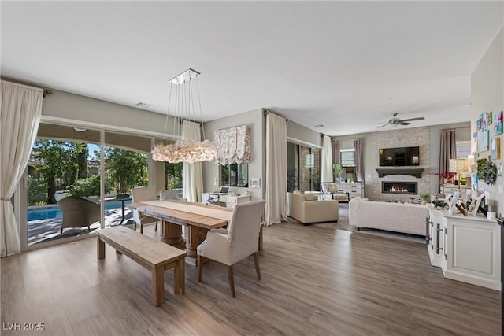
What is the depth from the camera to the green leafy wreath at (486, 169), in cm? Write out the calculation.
Opposite edges: (487, 158), (487, 184)
True span across the view ≈ 30.9 cm
Span in pixels = 184 - 158 = 26 px
Focal length ≈ 200 px
Depth = focal length · true span / span in pixels = 200 · 30.9 / 26 = 237.7 cm
